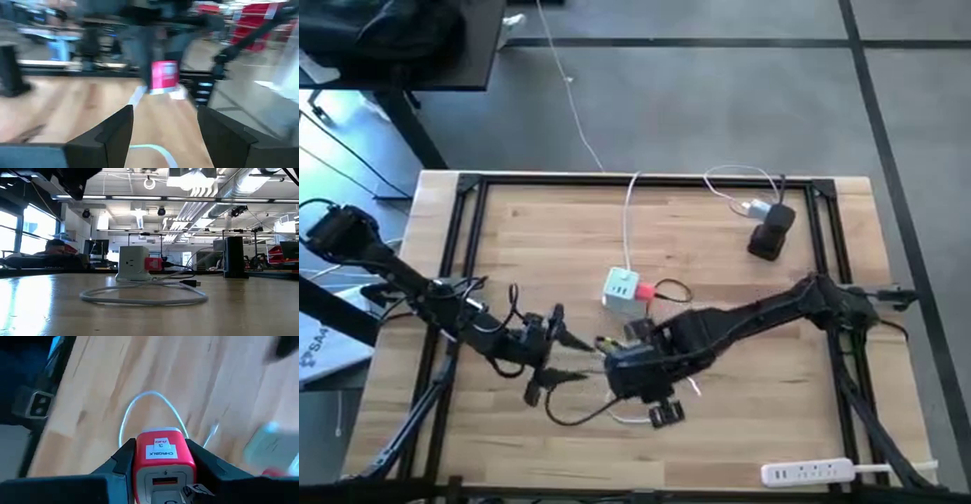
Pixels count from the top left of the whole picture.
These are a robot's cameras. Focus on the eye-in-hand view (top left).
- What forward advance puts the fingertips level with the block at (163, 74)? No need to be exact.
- 7 centimeters
